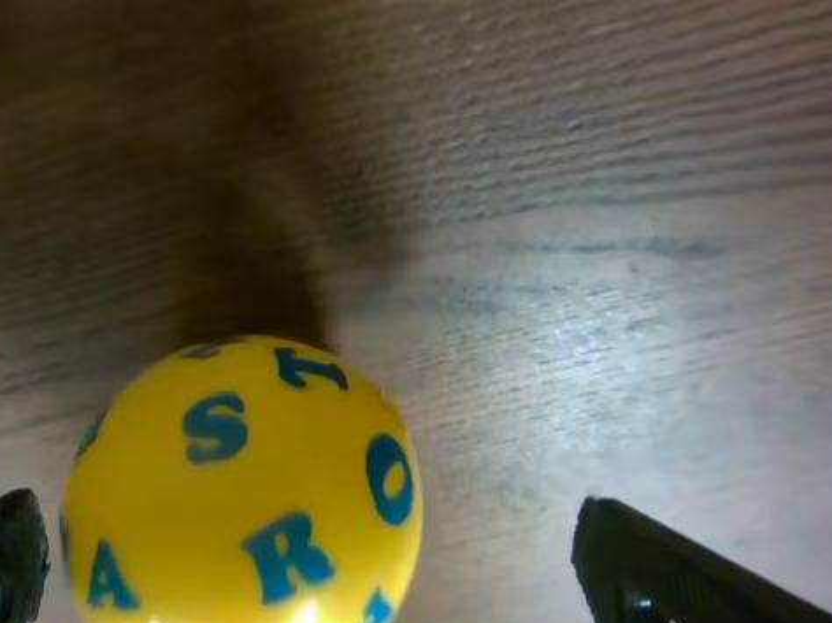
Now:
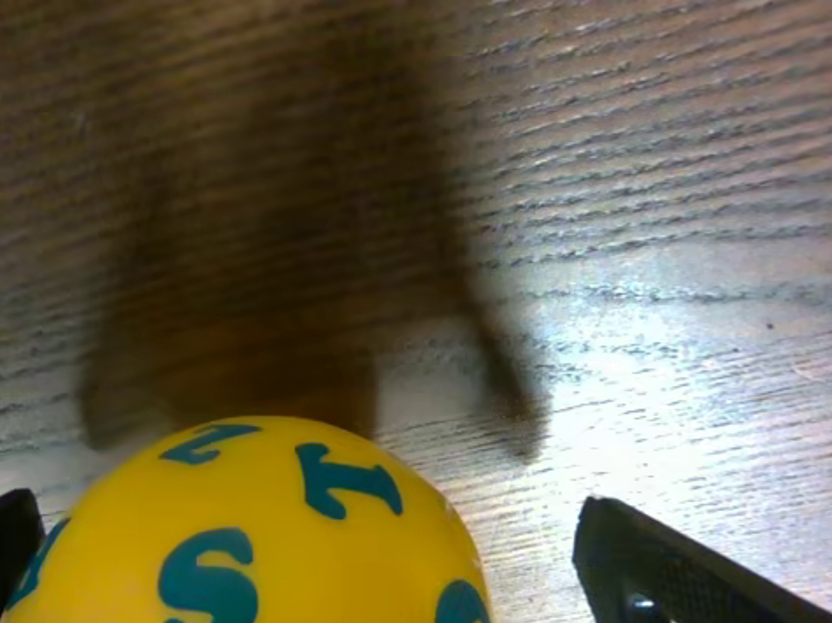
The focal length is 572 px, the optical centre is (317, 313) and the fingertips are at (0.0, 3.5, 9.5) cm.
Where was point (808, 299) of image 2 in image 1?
[659, 249]
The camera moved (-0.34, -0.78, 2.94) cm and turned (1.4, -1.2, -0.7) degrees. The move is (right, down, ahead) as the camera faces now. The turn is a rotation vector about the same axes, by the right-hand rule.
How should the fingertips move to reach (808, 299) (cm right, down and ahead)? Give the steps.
Match in image 1: (659, 249)
Lens distortion: small
Corrected for the turn = (659, 249) rotated by (-1.4, 1.2, 0.7) degrees = (675, 267)
Shift in x = 675 - 808 = -133 px
Pixels from centre = 675 - 317 = 358 px
Depth = (focal length * move right - pixels from centre * move ahead) / shift = (572 * (-0.34) - 358 * 2.94) / (-133) = (-194.48 - 1052.52) / (-133) = -1247 / (-133) = 9.4 cm
Right of the camera = (x - centre x) * depth / focal length = (808 - 317) * 9.4 / 572 = 8.1 cm
Down from the camera = (y - centre y) * depth / focal length = (299 - 313) * 9.4 / 572 = -0.2 cm
From the fingertips = (right, down, depth) - fingertips = (8.1, -0.2, 9.4) - (0.0, 3.5, 9.5) = (8.1, -3.7, -0.1) cm
Between the fingers? no
